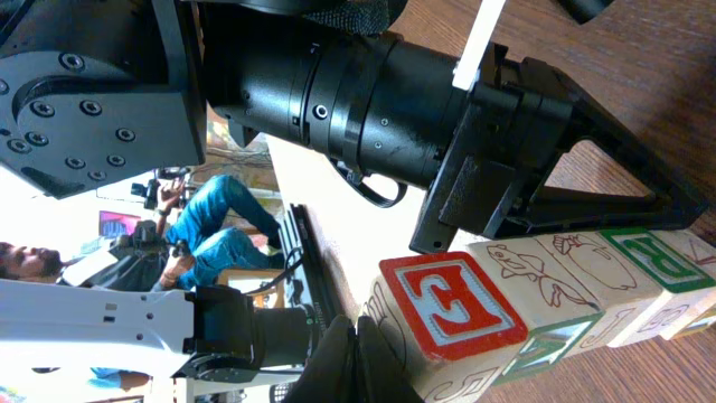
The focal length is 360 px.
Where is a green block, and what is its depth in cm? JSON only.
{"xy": [657, 259], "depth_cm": 13.0}
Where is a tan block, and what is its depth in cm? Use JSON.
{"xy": [624, 290], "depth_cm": 11.1}
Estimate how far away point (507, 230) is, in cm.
14.7
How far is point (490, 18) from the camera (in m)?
0.106
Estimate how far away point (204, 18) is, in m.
0.144
